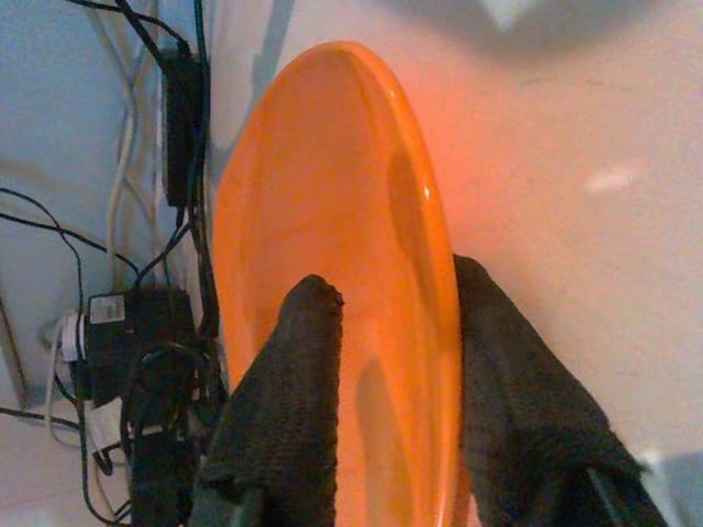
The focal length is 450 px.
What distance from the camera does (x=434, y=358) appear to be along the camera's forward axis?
3.22 inches

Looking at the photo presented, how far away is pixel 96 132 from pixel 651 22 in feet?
1.479

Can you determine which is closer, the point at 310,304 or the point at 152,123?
the point at 310,304

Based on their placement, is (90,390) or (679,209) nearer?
(679,209)

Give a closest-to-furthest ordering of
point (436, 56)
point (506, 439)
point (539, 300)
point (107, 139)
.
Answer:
point (506, 439) → point (539, 300) → point (436, 56) → point (107, 139)

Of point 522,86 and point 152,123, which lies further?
point 152,123

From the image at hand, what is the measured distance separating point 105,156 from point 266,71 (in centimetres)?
27.1

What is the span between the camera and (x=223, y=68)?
0.322 metres

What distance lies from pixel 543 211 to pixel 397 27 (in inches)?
2.82

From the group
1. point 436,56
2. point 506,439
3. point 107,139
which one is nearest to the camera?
point 506,439

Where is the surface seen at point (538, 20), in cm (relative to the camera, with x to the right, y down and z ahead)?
(3.6, -4.9, 8.6)

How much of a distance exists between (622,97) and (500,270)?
0.127 ft

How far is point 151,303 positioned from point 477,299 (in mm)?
486

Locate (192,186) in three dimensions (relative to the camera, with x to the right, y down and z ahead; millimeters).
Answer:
(-146, -73, 393)

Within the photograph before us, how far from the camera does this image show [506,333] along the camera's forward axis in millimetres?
74

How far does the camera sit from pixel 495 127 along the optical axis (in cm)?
9.7

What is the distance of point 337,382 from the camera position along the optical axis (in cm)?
7.3

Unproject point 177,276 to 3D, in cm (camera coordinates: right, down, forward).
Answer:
(-21.0, 1.0, 51.6)

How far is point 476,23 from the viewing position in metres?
0.100

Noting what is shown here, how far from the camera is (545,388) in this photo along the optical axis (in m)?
0.066

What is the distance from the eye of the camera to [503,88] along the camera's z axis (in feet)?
0.309

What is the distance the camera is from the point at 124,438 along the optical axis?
0.397 meters

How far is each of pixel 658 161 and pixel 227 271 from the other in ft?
0.772
